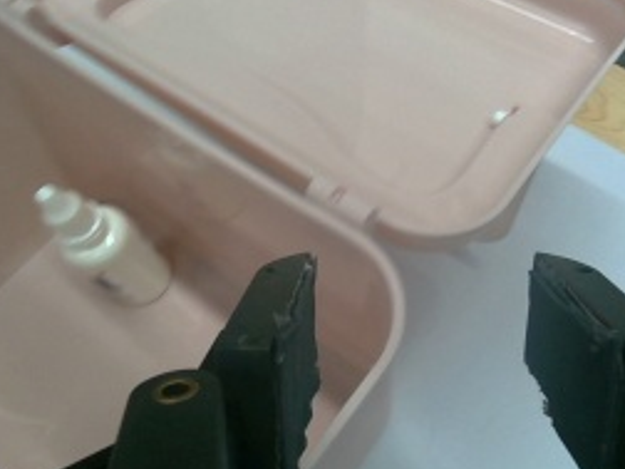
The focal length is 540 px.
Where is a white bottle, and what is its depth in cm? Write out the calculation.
Location: (105, 246)
Endpoints: (74, 267), (125, 217)
Size in the image = √((125 − 74)² + (267 − 217)²) = 71 px
Physical size ≈ 3.0 cm
Depth = focal length × physical size / size in the image = 540 × 3.0 / 71 = 22.8 cm
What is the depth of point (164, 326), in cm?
27.0
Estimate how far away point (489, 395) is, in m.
0.249
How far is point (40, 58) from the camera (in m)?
0.200
